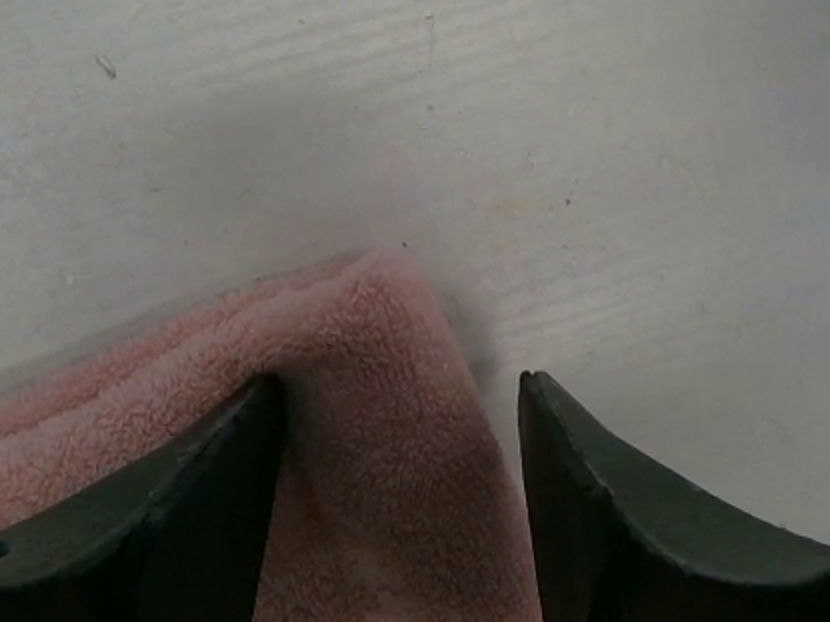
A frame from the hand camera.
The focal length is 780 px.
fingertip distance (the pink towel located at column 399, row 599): 4 cm.
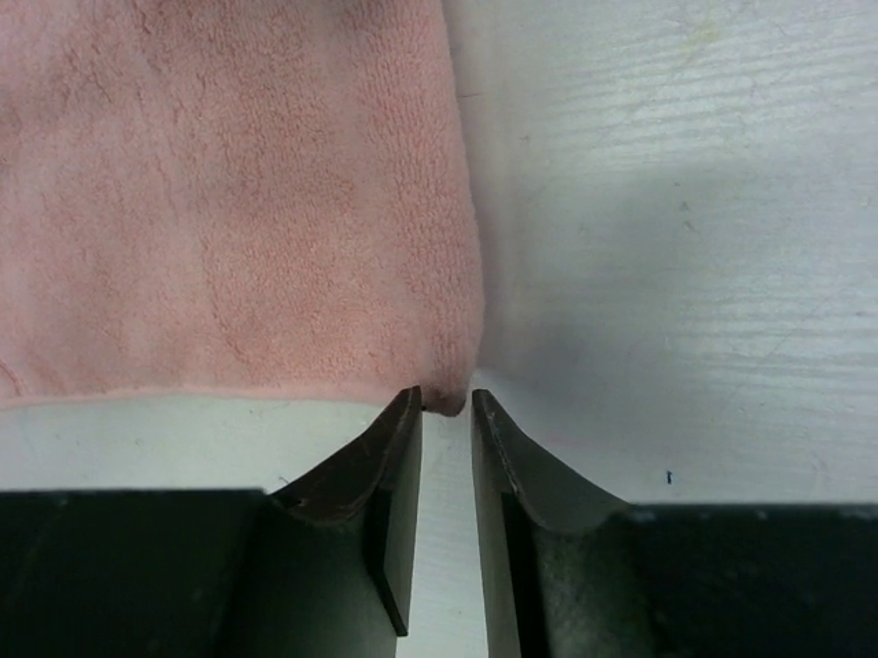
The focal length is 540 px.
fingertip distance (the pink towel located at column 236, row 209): 10 cm.
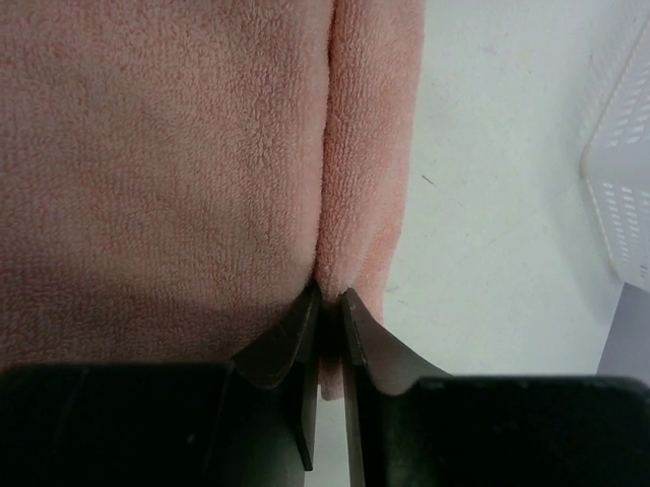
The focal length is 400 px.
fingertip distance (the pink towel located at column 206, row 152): 7 cm.
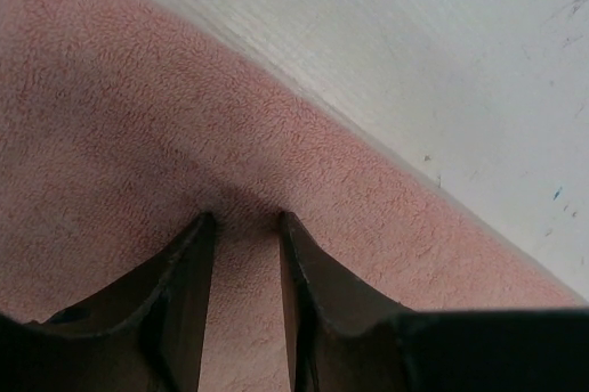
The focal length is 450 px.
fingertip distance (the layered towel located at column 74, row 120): 6 cm.
